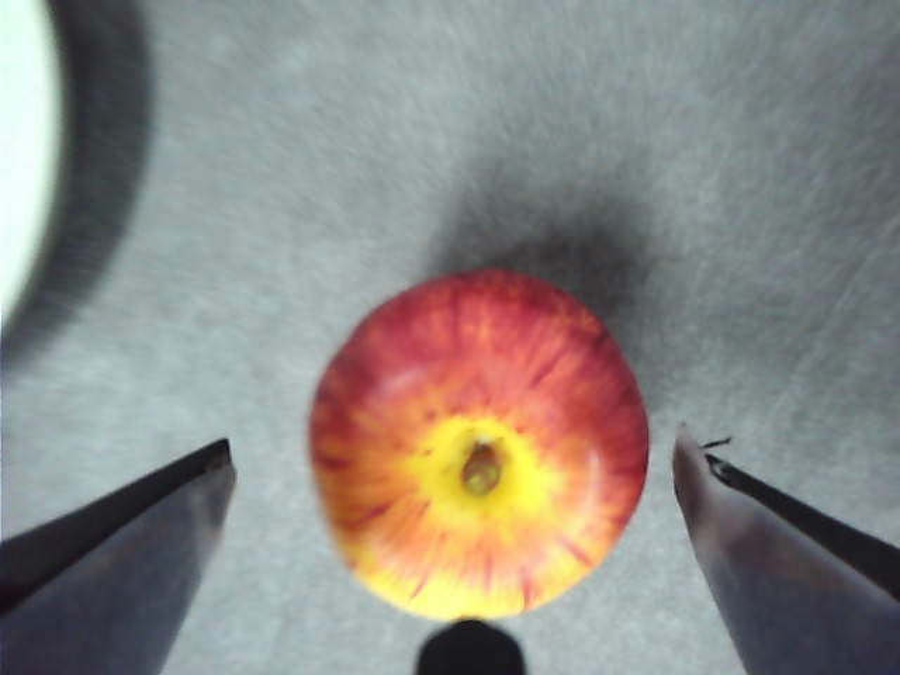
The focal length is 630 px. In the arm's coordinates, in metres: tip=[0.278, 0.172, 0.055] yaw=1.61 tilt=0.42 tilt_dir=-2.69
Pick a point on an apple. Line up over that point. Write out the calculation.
Apple: at (478, 442)
Going straight down, the gripper lands at: (460, 457)
Gap right in the image ≈ 0.006 m
Gap up in the image ≈ 0.005 m
Image right, in the arm's axes = (cos(yaw), sin(yaw)) = (cos(1.61), sin(1.61)) = (-0.039, 0.999)
Image up, in the arm's axes = (-sin(yaw), cos(yaw)) = (-0.999, -0.039)
Move = gap right × image right + gap up × image up = 0.006 × (-0.039, 0.999) + 0.005 × (-0.999, -0.039) = (-0.005, 0.006) m
Target = tip + move = (0.278, 0.172) + (-0.005, 0.006) = (0.273, 0.178) m
Length of the move = √((-0.005)² + 0.006²) = 0.008 m
Lined up before the move (within 0.02 m)? 0.008 < 0.02, so yes
